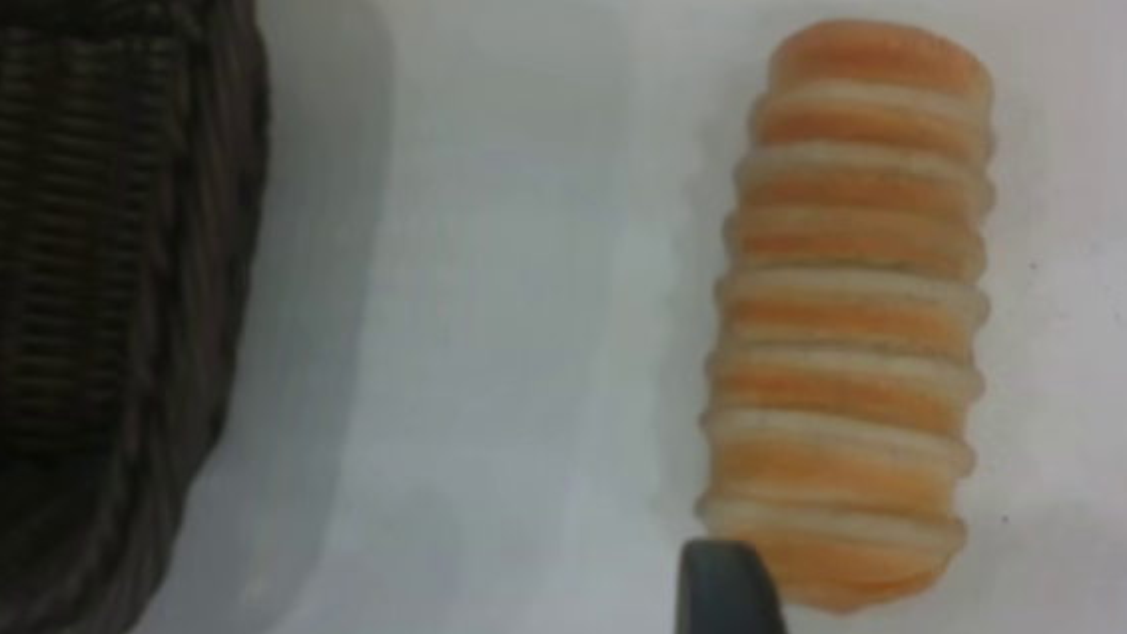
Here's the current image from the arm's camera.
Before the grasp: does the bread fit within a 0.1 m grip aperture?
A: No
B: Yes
B
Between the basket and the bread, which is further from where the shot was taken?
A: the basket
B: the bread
A
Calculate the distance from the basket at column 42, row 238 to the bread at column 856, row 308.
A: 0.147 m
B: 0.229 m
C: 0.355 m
B
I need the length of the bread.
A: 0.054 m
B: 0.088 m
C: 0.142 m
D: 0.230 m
C
